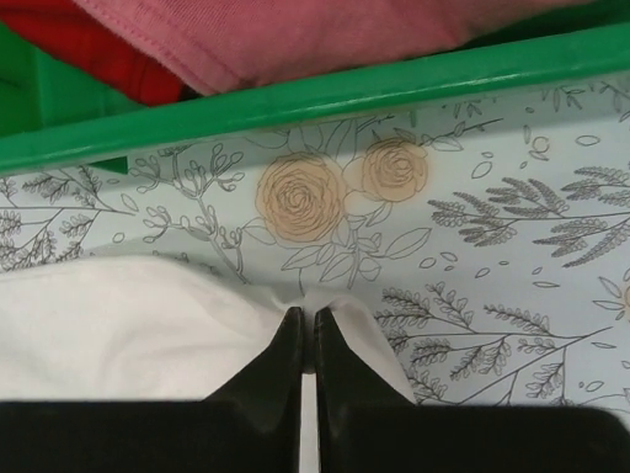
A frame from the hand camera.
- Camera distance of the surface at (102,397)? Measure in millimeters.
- 217 mm
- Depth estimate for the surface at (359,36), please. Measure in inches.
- 5.9 in
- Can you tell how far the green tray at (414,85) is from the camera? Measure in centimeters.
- 13.7 cm
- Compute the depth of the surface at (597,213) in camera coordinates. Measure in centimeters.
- 18.2 cm
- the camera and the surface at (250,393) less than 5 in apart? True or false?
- true
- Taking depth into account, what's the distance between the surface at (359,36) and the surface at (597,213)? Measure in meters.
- 0.111 m
